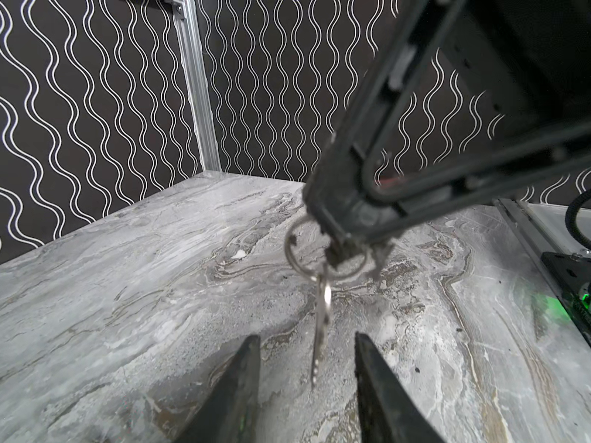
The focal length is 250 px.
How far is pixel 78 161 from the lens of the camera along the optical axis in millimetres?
477

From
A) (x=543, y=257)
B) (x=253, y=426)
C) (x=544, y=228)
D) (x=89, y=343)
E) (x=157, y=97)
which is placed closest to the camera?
(x=253, y=426)

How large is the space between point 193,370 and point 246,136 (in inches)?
22.73

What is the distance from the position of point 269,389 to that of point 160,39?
2.317ft

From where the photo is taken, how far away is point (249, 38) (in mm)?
570

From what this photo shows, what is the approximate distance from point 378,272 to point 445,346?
0.349 feet

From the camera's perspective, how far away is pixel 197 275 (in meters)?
0.340

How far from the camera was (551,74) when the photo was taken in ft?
0.167

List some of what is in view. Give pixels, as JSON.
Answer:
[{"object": "key ring", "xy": [289, 249]}]

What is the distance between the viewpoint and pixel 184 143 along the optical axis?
2.251 ft

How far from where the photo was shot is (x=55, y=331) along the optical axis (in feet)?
0.902

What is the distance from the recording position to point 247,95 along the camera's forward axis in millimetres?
637

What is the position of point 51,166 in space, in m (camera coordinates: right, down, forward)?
(-0.417, -0.090, 0.445)

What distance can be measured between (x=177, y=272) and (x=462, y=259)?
394mm

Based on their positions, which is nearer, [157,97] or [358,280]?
[358,280]

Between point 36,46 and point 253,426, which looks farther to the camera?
point 36,46

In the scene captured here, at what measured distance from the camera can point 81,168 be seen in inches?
19.09

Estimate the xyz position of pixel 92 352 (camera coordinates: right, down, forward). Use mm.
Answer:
(-192, 115, 254)
